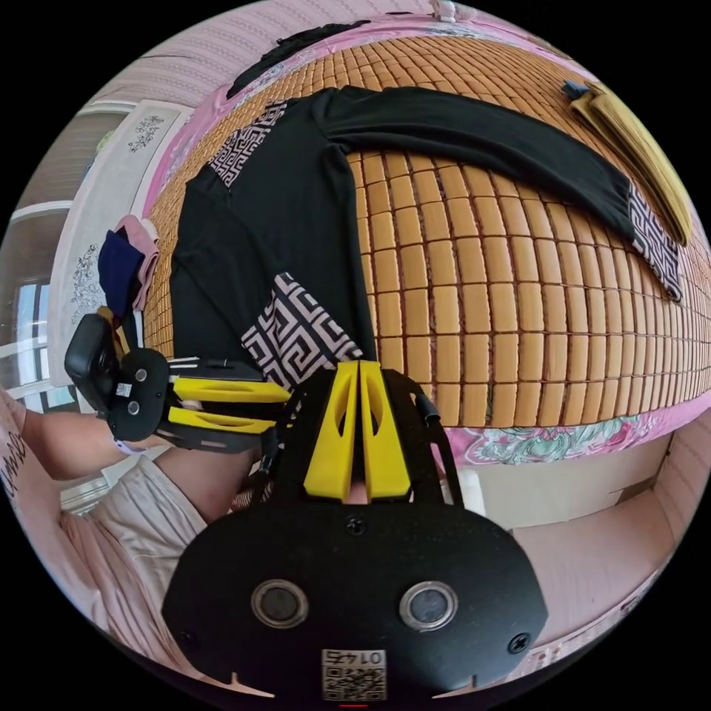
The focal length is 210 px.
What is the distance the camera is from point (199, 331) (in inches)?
10.66

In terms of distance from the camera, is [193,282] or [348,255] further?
[193,282]

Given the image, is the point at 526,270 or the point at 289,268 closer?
the point at 526,270

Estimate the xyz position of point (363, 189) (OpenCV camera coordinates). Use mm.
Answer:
(7, -162, 157)

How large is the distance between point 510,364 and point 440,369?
0.184 feet

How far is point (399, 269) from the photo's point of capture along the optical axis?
0.16m

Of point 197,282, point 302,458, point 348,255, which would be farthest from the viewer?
point 197,282

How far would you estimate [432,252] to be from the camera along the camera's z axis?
144 millimetres

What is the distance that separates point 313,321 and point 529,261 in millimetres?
189

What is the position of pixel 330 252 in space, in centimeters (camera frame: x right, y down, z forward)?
(-2.3, -10.0, 17.6)

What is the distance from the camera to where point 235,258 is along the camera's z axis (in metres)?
0.22

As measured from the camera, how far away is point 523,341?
0.12 meters

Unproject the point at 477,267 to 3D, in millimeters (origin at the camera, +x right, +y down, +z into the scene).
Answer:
(92, -70, 131)

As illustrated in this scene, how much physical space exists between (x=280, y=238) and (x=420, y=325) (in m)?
0.17

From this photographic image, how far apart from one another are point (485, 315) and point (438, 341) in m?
0.04

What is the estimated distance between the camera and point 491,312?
13.2cm

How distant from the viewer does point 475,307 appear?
0.14 m

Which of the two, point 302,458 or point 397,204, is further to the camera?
point 397,204

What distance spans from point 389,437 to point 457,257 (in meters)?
0.14

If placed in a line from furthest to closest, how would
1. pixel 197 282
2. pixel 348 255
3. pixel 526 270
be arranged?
pixel 197 282 → pixel 348 255 → pixel 526 270

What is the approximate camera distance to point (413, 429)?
7.6 centimetres

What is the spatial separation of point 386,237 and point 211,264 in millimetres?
257

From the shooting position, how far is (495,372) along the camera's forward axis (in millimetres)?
136
